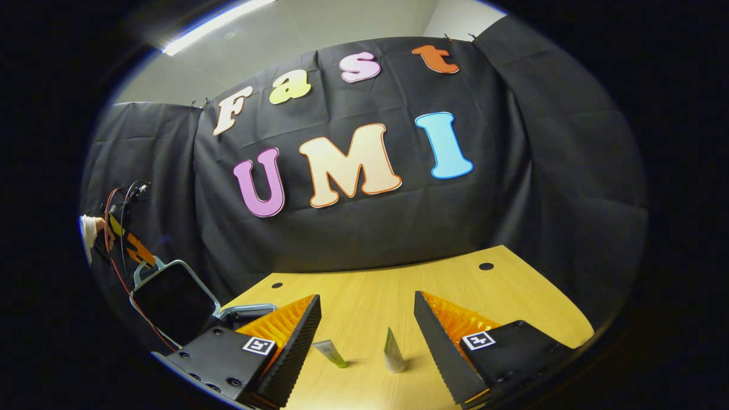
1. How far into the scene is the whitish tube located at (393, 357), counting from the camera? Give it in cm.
Around 19.7 cm.
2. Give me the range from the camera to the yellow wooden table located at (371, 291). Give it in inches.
Around 23.0 in.
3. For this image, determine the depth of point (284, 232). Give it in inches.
Around 30.4 in.
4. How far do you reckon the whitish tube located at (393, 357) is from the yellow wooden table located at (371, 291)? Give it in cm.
Around 39.3 cm.
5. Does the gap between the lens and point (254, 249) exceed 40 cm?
Yes.
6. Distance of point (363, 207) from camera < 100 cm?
Yes.
